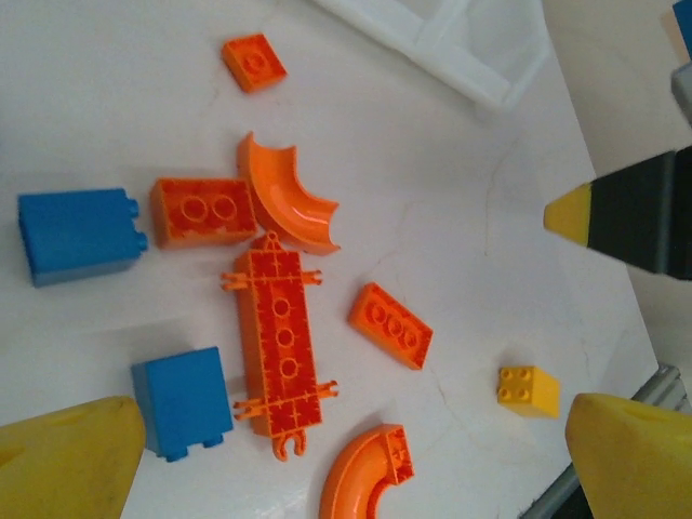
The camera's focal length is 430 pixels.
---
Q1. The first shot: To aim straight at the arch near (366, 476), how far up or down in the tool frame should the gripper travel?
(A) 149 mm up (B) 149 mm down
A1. (B) 149 mm down

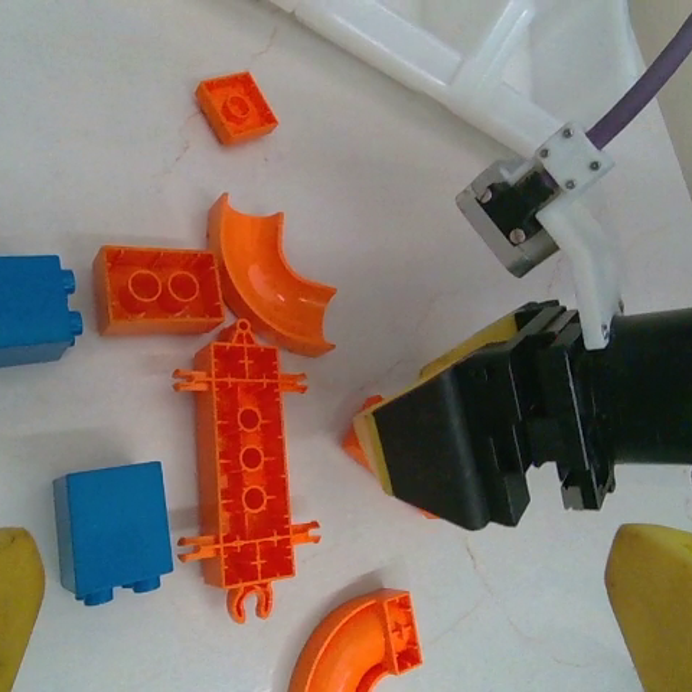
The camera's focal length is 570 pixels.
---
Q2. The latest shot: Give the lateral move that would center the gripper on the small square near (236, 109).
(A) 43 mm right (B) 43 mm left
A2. (B) 43 mm left

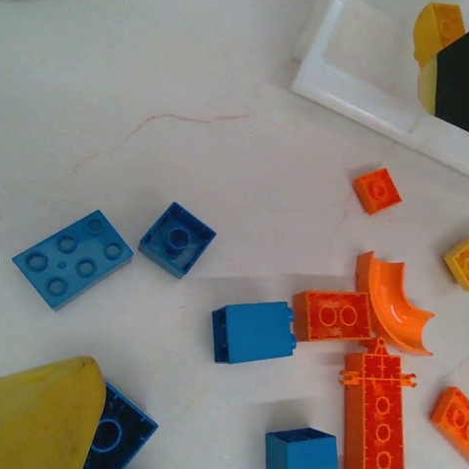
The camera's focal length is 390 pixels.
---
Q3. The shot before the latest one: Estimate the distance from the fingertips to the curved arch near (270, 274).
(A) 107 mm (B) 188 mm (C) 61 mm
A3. (B) 188 mm

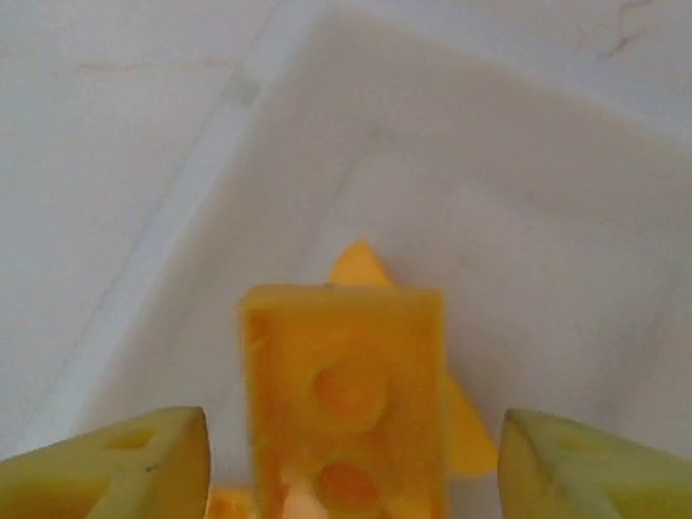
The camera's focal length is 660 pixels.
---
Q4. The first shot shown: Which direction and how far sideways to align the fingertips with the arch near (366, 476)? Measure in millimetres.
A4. 9 mm right

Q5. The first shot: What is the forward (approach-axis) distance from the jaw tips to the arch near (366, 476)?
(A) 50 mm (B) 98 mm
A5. (B) 98 mm

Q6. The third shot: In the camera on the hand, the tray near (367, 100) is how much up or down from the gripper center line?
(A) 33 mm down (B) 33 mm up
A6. (B) 33 mm up

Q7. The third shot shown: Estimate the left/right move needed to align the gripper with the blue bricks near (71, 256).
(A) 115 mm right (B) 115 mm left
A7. (B) 115 mm left

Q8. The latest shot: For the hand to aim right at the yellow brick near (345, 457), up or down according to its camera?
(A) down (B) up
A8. (A) down

